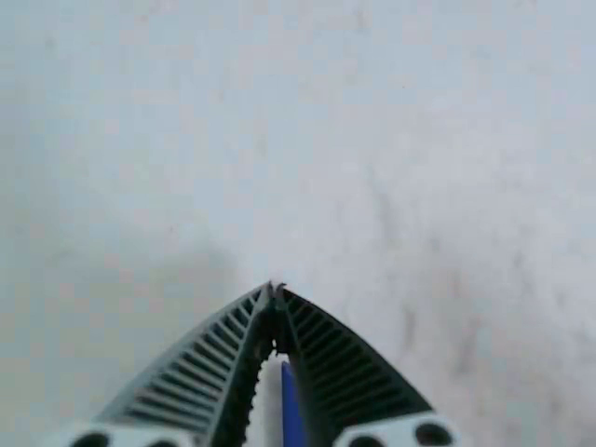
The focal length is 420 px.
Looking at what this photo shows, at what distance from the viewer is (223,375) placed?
0.296 ft

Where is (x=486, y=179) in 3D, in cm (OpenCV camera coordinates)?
(7.0, -1.7, 15.7)

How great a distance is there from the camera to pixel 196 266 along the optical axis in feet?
0.472

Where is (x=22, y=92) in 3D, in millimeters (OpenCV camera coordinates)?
(-98, -47, 149)

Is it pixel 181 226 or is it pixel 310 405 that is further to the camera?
pixel 181 226

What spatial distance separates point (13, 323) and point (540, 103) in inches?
8.03

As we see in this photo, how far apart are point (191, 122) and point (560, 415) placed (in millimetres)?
165

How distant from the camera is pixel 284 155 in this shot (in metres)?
0.152

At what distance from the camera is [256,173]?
15.1 cm

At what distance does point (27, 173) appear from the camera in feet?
0.476

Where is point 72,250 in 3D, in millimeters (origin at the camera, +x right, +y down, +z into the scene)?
(-76, 8, 142)

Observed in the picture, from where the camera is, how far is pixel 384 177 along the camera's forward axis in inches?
6.06

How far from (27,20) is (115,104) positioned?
0.047 metres

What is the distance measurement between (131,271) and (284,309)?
0.197ft

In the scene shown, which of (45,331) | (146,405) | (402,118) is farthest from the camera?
(402,118)

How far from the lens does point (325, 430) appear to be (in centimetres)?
7.9

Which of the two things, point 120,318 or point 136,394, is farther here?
point 120,318

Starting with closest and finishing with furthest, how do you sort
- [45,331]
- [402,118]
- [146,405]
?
1. [146,405]
2. [45,331]
3. [402,118]

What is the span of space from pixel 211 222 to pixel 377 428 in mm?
92

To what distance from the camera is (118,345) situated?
13.8cm

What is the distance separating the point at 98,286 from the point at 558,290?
0.161 meters

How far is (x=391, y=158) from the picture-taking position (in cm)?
15.5

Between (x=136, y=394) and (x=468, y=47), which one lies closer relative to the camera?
(x=136, y=394)
